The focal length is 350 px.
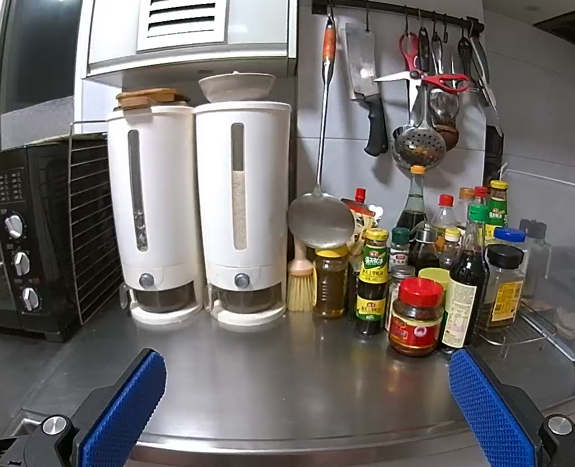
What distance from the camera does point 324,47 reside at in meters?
0.62

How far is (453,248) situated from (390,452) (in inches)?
16.66

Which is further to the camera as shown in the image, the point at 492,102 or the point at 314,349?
the point at 492,102

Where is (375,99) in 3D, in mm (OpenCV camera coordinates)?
(178, -279, 675)

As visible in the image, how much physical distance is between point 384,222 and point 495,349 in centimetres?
37.4

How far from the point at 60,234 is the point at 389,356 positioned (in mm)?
600

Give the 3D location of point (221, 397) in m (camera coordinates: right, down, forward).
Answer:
(-0.092, 0.221, 0.436)

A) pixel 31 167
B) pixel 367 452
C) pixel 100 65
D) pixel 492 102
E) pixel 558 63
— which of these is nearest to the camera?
pixel 367 452

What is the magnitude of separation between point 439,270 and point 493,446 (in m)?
0.57

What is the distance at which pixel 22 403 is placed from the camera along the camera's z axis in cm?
36.1

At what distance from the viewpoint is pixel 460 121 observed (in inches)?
28.12

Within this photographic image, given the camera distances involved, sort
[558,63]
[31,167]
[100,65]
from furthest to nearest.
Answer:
[558,63] > [100,65] > [31,167]

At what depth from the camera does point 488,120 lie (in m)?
0.72

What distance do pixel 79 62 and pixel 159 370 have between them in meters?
1.00

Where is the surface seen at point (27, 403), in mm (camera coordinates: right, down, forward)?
(-386, 239, 364)

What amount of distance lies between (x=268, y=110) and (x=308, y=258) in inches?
11.44

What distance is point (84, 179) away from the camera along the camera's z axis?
58.3 cm

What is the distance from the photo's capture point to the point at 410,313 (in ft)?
1.65

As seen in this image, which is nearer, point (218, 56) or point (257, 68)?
point (218, 56)

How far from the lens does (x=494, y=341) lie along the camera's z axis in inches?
19.35

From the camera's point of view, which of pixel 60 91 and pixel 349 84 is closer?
pixel 349 84

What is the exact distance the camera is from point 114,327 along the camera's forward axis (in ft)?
1.98

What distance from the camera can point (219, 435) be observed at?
36.5cm
